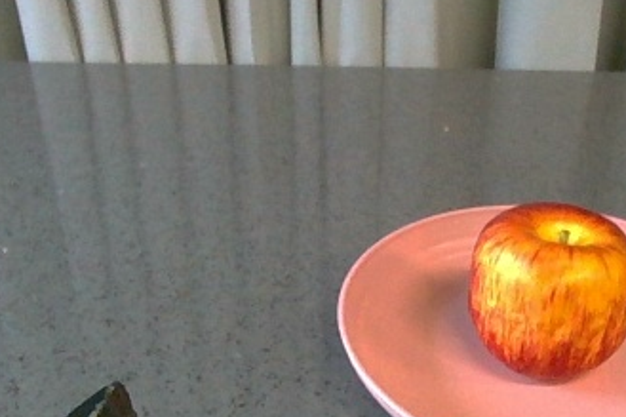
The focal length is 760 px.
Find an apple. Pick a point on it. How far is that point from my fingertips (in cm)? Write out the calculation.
Where the fingertips would meet: pixel (438, 393), depth ≈ 10.2 cm
Apple: pixel (552, 265), depth ≈ 29.5 cm
Forward = object depth - fingertip depth = 29.5 - 10.2 = 19.3 cm
Right of the fingertips ≈ 6.1 cm
Down from the fingertips ≈ -0.9 cm
Distance = √(forward² + right² + down²) = √(19.3² + 6.1² + (-0.9)²) = 20.3 cm
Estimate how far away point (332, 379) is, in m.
0.334
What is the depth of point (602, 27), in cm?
71.2
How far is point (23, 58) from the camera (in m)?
0.736
